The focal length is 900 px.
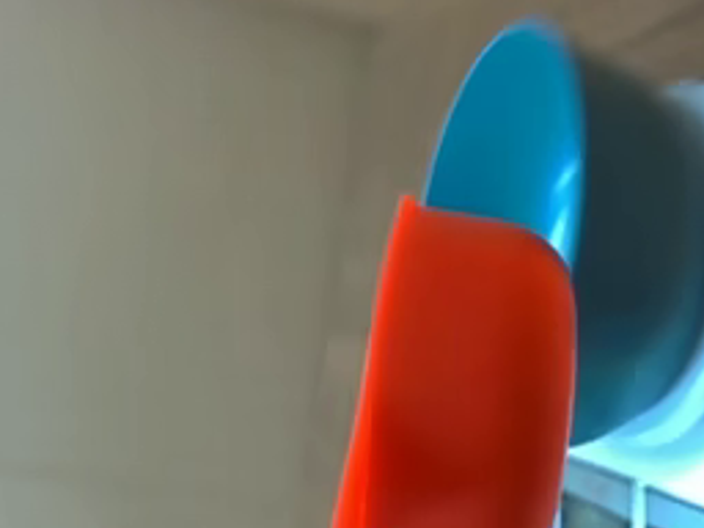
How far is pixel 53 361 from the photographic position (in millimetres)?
1055

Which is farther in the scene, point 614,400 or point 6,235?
point 6,235

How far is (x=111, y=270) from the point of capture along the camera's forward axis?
1.059 m

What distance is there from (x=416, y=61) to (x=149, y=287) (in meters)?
0.420

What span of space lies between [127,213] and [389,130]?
1.067ft

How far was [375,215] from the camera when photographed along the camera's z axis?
96.2cm

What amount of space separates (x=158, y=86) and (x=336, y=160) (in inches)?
9.11

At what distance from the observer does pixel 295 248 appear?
1118mm

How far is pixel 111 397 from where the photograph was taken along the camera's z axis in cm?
107.9

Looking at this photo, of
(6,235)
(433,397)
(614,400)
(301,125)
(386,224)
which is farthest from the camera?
(301,125)

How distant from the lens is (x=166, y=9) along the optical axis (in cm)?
103.3

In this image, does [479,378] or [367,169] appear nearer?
[479,378]

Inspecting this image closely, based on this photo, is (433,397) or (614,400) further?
(614,400)

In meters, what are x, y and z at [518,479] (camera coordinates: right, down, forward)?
(0.024, 0.031, 0.126)

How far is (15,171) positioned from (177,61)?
22.2 centimetres

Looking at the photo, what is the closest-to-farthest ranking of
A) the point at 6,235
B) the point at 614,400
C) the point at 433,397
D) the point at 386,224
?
the point at 433,397 → the point at 614,400 → the point at 386,224 → the point at 6,235

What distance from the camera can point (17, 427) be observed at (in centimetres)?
105.5

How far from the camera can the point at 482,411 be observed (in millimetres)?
126

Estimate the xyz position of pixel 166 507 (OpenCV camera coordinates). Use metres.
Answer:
(-0.234, 0.307, 1.114)

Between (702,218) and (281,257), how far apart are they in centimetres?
84.6

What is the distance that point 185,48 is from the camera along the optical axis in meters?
1.047

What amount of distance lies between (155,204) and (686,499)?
32.79 inches

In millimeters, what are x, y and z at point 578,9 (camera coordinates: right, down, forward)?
(137, -153, 546)
